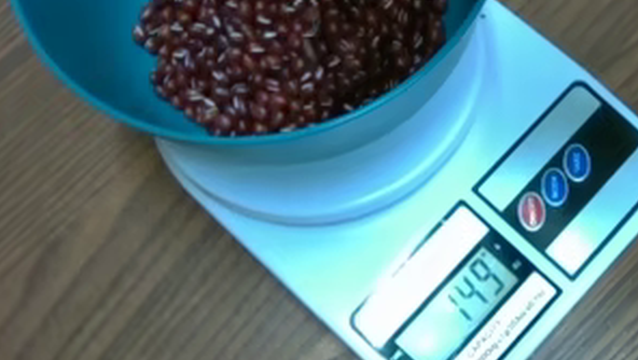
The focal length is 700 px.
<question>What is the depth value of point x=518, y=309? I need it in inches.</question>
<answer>Estimated at 10.4 in.</answer>
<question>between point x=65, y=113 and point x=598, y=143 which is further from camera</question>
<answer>That's point x=65, y=113.</answer>
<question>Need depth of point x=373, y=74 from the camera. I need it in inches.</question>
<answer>Looks like 10.8 in.</answer>
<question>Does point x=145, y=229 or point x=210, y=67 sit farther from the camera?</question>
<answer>Probably point x=145, y=229.</answer>
